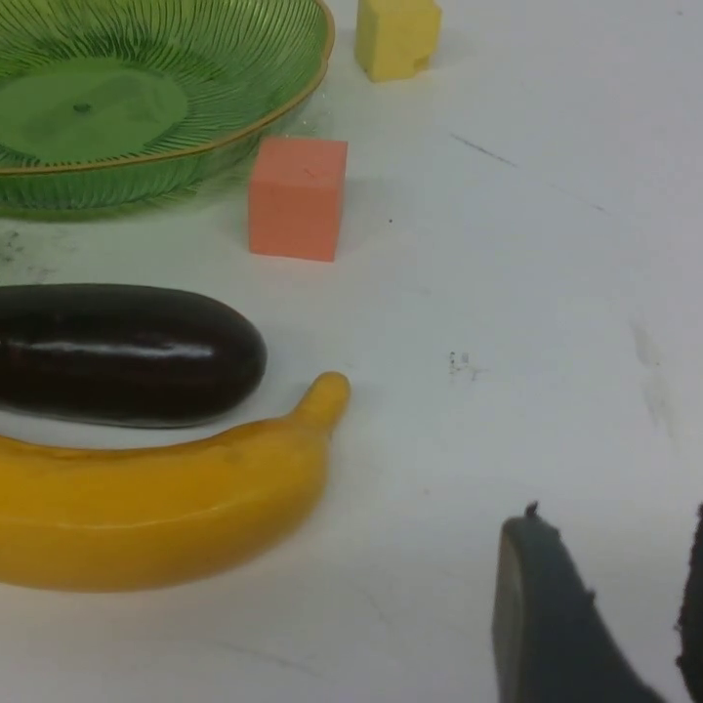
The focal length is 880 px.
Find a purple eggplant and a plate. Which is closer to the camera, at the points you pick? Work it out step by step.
Purple eggplant: at (55, 352), depth ≈ 27.0 cm
Plate: at (76, 107), depth ≈ 44.7 cm
Compare the depths: 27.0 < 44.7
Closer: purple eggplant
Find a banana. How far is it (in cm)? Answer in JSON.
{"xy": [25, 488], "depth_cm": 23.4}
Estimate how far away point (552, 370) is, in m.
0.315
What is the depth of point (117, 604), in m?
0.246
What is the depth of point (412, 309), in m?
0.338
